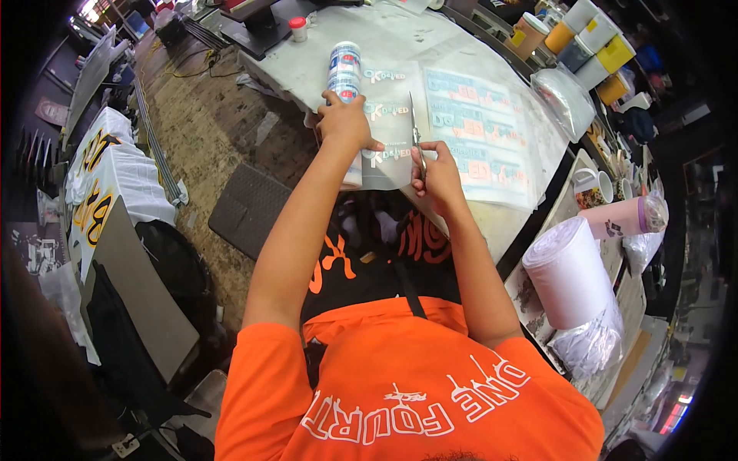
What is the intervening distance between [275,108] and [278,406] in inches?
58.17

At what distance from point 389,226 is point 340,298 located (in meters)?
0.594

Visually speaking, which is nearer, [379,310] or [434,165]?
[434,165]

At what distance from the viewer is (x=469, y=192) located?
0.437 m

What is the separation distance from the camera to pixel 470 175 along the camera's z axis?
1.440 ft

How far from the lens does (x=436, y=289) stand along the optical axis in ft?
1.713

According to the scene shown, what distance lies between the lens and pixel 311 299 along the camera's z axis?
54.7 centimetres

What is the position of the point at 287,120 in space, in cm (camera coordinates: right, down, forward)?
(-49.4, -62.7, 126.6)

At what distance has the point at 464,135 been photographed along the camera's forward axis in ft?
1.475

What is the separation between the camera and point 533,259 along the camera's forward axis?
359mm

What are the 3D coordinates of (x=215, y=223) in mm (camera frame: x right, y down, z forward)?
(-548, -6, 716)

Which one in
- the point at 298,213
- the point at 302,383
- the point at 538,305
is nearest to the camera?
the point at 302,383

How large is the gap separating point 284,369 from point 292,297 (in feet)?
0.301

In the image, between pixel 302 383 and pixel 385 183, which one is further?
pixel 385 183

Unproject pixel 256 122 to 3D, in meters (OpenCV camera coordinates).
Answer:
(-0.696, -0.633, 1.243)

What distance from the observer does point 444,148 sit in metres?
0.372

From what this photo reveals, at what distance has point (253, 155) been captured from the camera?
1207 millimetres

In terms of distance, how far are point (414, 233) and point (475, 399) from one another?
1.549 feet

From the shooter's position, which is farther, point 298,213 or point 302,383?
point 298,213

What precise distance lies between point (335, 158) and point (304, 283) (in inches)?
6.59

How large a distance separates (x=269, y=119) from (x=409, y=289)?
1269 millimetres

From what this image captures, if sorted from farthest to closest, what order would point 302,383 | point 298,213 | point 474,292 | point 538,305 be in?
point 538,305 > point 474,292 > point 298,213 > point 302,383

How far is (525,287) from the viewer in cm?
41.9
